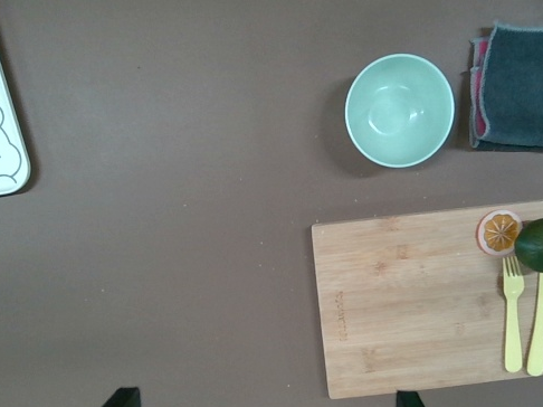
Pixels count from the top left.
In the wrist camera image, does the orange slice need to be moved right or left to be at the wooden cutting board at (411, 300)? left
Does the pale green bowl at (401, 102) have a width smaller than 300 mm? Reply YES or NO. YES
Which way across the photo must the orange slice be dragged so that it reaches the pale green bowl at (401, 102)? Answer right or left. left
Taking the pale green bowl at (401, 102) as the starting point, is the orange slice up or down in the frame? down
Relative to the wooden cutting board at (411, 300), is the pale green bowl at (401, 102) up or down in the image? up
